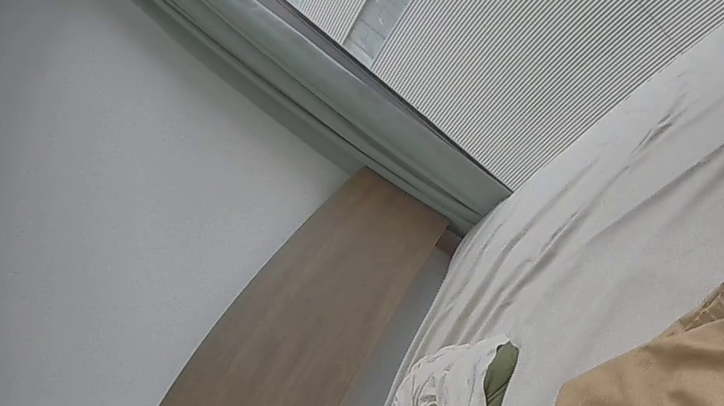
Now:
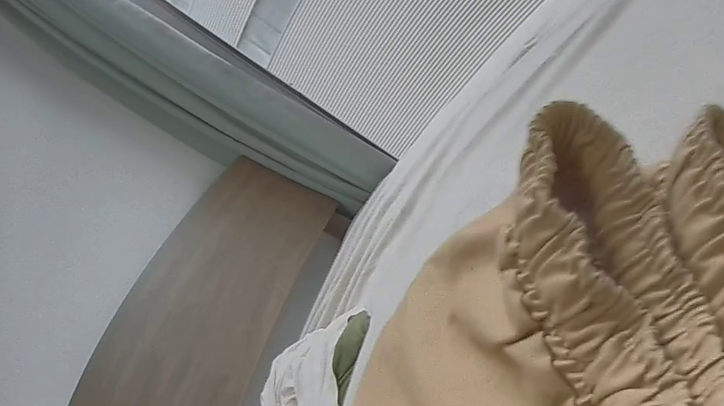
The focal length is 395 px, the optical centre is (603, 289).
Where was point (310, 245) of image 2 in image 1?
[423, 257]
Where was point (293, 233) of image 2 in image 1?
[409, 244]
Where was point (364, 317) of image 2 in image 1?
[511, 348]
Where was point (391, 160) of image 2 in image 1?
[504, 188]
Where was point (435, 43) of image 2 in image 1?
[557, 90]
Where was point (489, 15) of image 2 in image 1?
[609, 70]
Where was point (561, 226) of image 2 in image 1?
out of view
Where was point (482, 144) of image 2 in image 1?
[635, 225]
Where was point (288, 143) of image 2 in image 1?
[412, 162]
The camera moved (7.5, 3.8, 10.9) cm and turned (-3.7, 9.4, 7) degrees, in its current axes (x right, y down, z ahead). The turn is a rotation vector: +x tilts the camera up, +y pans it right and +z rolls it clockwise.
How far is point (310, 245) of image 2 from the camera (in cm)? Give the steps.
Match in image 1: (423, 257)
Lens distortion: too large to triangulate
Depth ≈ 106.2 cm
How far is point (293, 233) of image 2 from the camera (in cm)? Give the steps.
Match in image 1: (409, 244)
Lens distortion: too large to triangulate
Depth ≈ 103.0 cm
